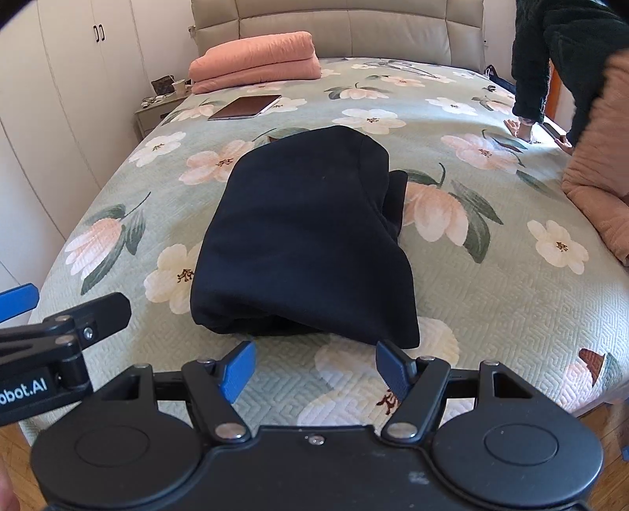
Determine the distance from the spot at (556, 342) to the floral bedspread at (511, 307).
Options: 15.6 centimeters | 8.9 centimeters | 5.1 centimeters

8.9 centimeters

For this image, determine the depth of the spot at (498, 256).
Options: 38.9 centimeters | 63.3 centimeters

38.9 centimeters

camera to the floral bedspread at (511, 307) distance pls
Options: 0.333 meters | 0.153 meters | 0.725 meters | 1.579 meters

0.333 meters

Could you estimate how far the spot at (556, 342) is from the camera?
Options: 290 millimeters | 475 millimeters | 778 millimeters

290 millimeters

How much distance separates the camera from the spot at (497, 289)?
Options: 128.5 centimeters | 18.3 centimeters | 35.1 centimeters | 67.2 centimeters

35.1 centimeters

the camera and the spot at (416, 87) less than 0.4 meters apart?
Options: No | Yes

No

